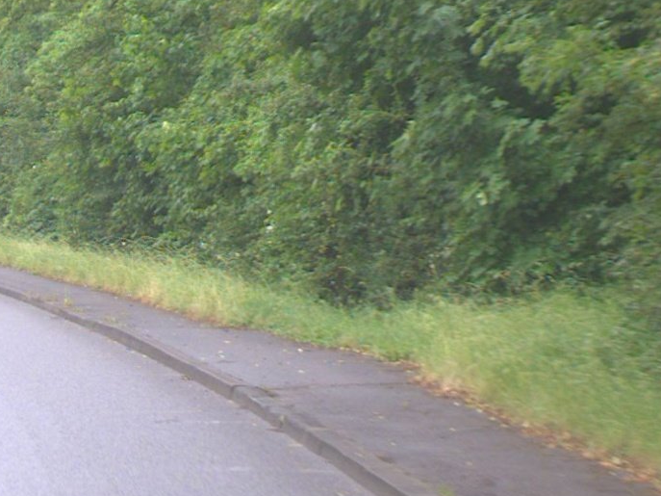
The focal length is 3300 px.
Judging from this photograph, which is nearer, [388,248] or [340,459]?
[340,459]

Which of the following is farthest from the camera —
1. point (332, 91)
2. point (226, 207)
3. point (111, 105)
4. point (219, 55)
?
point (111, 105)

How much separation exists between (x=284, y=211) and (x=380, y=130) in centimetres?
1435

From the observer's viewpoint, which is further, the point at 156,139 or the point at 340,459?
the point at 156,139

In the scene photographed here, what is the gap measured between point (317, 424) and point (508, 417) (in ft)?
4.29

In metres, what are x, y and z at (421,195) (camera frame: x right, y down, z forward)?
(0.87, -0.50, 31.64)

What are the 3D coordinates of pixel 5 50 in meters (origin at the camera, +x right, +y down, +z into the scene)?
(-7.87, -4.74, 79.58)

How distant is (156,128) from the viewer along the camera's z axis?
51.4m

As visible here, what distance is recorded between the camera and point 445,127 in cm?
2982

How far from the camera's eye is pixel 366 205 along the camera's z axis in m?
36.7

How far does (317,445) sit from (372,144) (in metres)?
16.8

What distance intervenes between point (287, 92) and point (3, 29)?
1510 inches

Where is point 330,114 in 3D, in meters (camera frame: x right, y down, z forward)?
(0.00, -1.49, 37.23)

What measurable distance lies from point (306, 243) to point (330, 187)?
6.12 meters

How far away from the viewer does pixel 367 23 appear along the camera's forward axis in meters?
32.7

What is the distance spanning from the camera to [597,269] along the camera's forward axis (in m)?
29.3

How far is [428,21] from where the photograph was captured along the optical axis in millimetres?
30717

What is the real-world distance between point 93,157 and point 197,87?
343 inches

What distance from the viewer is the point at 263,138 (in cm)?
4583

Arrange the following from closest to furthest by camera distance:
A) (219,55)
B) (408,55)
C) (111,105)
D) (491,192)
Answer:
1. (491,192)
2. (408,55)
3. (219,55)
4. (111,105)

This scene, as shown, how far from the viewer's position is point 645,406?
1852cm

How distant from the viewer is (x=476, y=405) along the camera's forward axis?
22.5 metres

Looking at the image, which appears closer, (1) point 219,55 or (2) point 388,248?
(2) point 388,248
